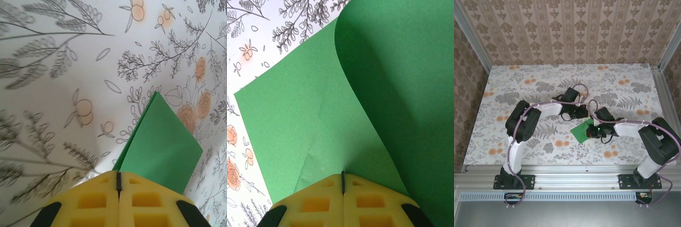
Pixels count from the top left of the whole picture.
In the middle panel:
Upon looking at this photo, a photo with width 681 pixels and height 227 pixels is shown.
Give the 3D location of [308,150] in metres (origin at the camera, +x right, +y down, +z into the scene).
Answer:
(-0.018, 0.020, 0.103)

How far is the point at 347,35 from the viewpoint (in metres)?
0.077

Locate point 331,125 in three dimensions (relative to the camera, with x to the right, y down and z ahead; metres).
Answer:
(-0.004, 0.006, 0.090)

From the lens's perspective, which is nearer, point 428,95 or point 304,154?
point 428,95

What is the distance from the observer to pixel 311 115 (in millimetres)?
98

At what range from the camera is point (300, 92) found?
0.099 meters

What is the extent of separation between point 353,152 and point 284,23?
3.03 inches

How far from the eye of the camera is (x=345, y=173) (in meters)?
0.091

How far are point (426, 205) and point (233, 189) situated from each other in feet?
0.532

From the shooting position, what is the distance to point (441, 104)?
0.214 ft

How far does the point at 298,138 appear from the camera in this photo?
0.106m

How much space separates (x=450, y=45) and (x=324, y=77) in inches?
2.08

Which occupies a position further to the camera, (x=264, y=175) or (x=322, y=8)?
(x=264, y=175)

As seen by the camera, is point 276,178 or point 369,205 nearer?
point 369,205

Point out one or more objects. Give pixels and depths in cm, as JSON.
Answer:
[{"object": "paper", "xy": [283, 113], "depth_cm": 11.0}]

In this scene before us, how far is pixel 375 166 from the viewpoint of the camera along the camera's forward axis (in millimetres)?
81

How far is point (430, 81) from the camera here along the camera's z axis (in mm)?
66

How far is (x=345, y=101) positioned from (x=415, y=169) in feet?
0.134
